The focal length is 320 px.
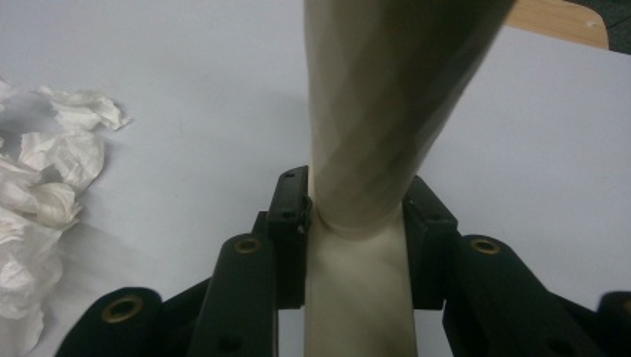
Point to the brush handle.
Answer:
(380, 112)

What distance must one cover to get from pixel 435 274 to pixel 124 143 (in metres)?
0.194

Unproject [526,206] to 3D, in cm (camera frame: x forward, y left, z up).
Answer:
(19.3, -12.7, -1.6)

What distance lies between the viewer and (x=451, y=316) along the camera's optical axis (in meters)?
0.072

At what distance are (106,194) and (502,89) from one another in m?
0.273

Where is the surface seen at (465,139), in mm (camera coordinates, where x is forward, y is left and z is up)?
(214, -100, 27)

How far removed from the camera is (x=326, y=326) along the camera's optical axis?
0.239ft

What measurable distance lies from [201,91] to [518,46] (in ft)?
0.823

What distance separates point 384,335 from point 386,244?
0.071ft

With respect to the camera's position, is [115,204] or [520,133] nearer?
[115,204]

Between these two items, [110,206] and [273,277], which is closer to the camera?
[273,277]

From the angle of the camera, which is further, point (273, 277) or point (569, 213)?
point (569, 213)

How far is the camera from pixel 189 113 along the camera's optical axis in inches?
8.33

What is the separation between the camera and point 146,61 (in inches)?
9.09

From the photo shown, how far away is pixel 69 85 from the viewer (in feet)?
0.711

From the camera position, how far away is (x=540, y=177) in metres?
0.203

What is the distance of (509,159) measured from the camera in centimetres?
20.8

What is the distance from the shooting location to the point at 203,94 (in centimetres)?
22.0
